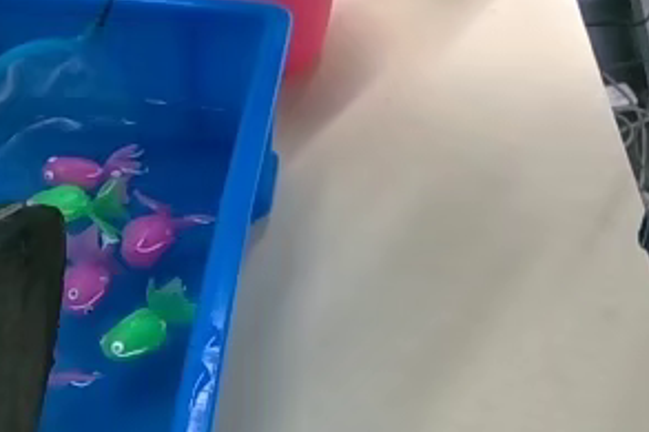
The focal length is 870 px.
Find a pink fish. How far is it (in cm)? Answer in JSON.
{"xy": [83, 173], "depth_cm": 35.7}
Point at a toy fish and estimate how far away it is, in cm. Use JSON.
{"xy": [142, 331], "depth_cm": 29.8}
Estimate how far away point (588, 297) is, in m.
0.379
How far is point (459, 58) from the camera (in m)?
0.513
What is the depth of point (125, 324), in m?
0.298
